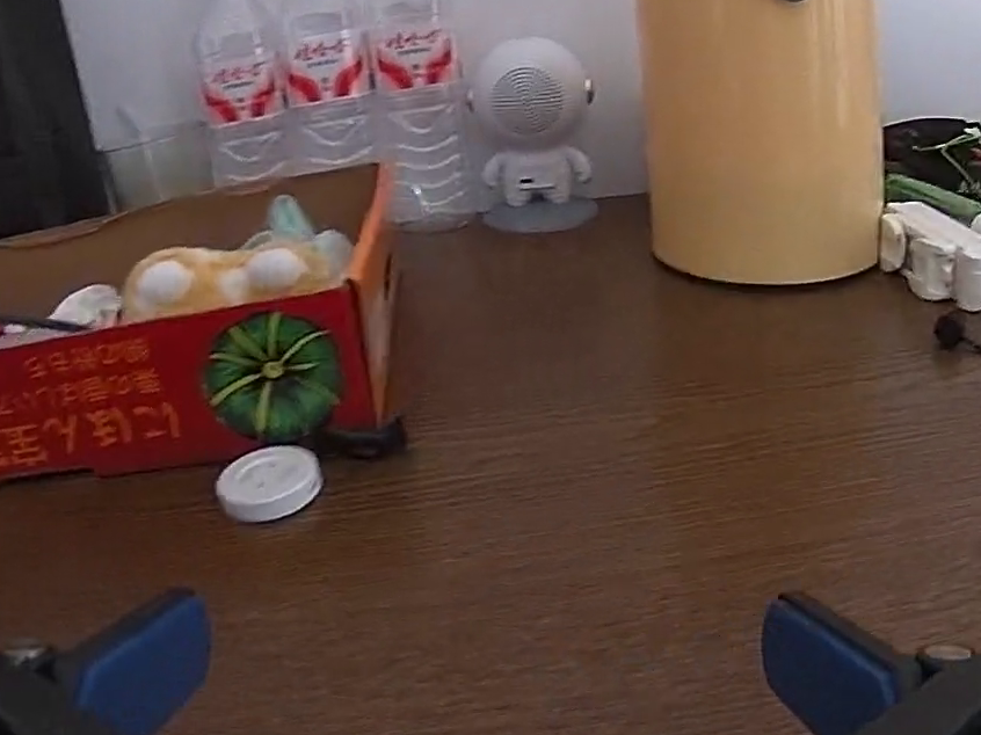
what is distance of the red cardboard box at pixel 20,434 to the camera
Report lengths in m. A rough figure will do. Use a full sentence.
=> The depth of the red cardboard box at pixel 20,434 is 0.34 meters.
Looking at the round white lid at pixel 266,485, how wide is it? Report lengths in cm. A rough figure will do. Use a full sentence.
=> To fit around the round white lid at pixel 266,485, the fingers should spread 4 centimeters.
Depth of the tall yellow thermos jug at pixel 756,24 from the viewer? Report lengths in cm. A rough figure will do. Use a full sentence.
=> The z-distance from the camera to the tall yellow thermos jug at pixel 756,24 is 39 centimeters.
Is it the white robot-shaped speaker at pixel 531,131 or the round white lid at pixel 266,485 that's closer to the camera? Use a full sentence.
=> The nearer to the camera, of the white robot-shaped speaker at pixel 531,131 and the round white lid at pixel 266,485, is the round white lid.
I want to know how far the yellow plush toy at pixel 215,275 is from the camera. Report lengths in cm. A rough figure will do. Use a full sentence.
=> The distance between the lens and the yellow plush toy at pixel 215,275 is 36 centimeters.
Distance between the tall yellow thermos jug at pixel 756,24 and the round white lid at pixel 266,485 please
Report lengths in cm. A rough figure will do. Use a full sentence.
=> A straight line from the tall yellow thermos jug at pixel 756,24 to the round white lid at pixel 266,485 would be 32 centimeters long.
